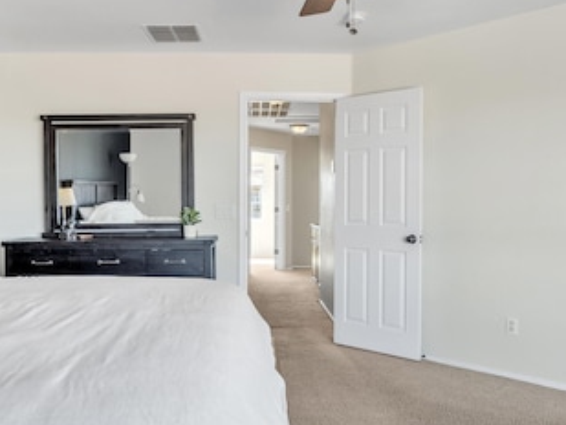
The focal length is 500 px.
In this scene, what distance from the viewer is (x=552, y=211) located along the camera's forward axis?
131 inches

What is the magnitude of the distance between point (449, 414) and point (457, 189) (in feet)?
5.19

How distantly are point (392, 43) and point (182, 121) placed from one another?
1.77m

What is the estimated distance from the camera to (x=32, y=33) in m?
3.54

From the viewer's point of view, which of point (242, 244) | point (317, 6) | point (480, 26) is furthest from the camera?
point (242, 244)

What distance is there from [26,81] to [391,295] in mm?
3397

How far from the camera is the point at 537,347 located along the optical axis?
3375mm

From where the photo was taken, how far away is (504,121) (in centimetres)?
348

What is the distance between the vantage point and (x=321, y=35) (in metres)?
3.66

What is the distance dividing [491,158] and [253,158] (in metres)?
5.71

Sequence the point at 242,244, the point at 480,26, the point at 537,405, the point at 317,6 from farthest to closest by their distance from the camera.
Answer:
the point at 242,244 > the point at 480,26 > the point at 537,405 > the point at 317,6

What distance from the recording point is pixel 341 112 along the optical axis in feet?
13.4

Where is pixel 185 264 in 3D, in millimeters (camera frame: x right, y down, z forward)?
(-722, 381, 3669)

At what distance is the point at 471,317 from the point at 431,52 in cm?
195

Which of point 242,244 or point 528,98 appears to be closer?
point 528,98

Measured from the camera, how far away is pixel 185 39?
3.71 m

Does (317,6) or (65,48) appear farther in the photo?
(65,48)

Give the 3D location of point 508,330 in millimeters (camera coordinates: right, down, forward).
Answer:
(1518, 798, 3490)

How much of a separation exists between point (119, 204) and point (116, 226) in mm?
185

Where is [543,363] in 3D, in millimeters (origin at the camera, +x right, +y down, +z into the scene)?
(1676, 976, 3350)

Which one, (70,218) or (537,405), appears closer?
(537,405)

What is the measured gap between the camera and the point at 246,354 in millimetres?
1410

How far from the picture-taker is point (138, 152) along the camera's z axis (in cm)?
409
